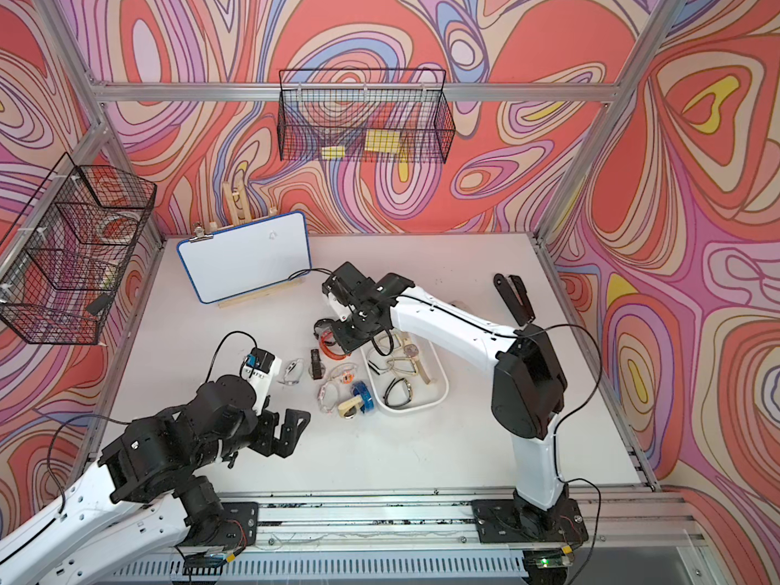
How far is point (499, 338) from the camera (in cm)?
52.7
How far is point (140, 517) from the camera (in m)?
0.601
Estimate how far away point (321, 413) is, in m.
0.887
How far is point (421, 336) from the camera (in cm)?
61.6
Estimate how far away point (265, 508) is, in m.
0.780
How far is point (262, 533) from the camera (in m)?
0.748
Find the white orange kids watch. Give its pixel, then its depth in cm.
(348, 377), 91.9 cm
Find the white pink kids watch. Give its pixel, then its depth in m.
(326, 395), 0.905 m
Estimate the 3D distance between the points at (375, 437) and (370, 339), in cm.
23.0
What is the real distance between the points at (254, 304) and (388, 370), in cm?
39.3
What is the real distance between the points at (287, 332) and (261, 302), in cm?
12.3
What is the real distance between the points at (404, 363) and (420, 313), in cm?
38.7
